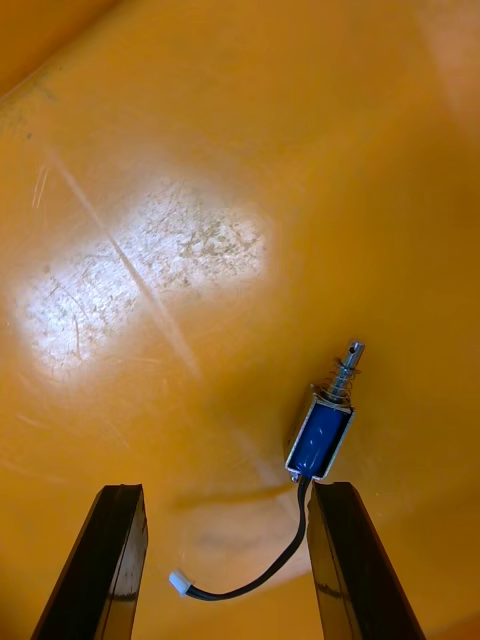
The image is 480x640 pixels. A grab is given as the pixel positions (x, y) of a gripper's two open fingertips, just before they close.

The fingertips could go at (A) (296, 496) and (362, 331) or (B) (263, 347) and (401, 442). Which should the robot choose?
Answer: B

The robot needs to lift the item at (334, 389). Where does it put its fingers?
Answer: [[271, 396], [368, 433]]

